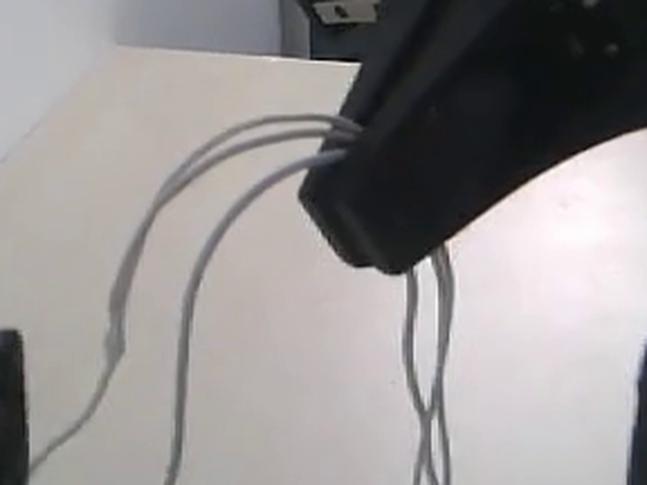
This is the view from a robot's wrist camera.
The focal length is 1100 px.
Depth to the point at <129, 331>, please. A rough figure will do.
Around 67 centimeters.

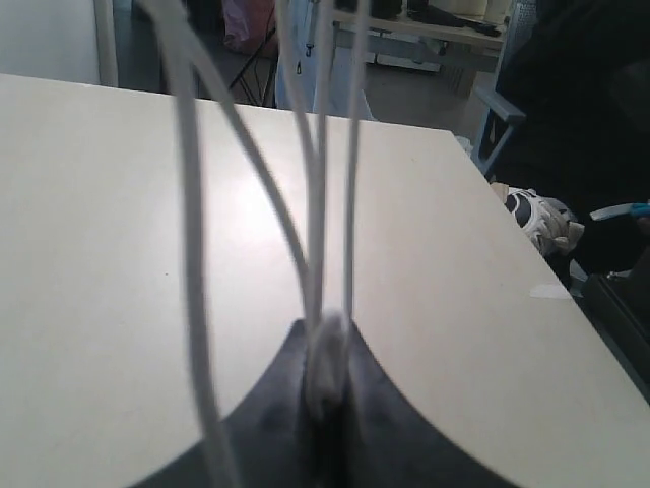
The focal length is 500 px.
Depth to the point at <147, 56>, please. A rough figure will do.
Around 308 centimeters.

